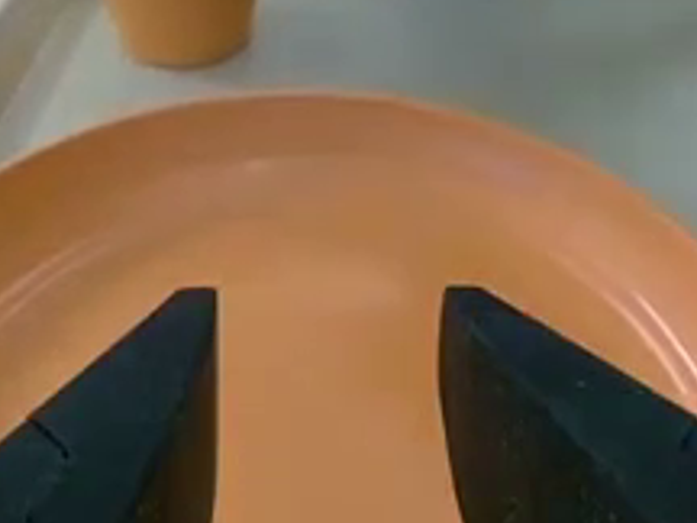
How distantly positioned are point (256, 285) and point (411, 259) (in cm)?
4.9

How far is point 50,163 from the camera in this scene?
1.045ft

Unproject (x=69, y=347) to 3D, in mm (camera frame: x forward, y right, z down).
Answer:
(296, -80, 24)

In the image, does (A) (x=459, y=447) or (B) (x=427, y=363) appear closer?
(A) (x=459, y=447)

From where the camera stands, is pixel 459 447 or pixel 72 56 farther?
pixel 72 56

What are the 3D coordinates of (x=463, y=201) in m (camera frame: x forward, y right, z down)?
(0.346, 0.037, -0.020)

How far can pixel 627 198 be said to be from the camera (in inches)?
12.91

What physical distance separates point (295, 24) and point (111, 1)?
3.15 inches

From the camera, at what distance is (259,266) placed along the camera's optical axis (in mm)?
330

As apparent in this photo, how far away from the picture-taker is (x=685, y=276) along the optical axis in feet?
1.04

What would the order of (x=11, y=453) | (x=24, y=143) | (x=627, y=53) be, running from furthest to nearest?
(x=627, y=53)
(x=24, y=143)
(x=11, y=453)

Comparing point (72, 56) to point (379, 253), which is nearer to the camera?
point (379, 253)

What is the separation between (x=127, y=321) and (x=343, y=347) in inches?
2.50

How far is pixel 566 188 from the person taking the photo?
0.34 metres

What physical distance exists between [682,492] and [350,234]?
0.892 ft

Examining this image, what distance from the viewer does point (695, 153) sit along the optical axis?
1.232ft

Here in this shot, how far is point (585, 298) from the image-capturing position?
0.32m

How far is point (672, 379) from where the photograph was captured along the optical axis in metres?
0.30

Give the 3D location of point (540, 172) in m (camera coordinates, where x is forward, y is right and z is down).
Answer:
(0.345, 0.061, -0.029)

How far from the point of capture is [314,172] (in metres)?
0.35

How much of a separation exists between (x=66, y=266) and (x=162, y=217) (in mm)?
35

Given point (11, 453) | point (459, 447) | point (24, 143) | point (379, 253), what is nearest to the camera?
point (11, 453)
